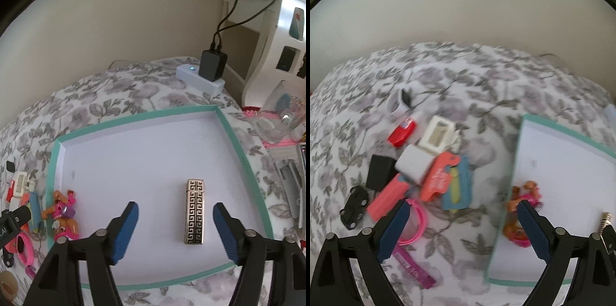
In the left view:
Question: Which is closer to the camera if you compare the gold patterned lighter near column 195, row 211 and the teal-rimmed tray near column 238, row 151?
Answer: the gold patterned lighter

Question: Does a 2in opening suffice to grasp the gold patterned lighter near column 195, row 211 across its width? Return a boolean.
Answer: true

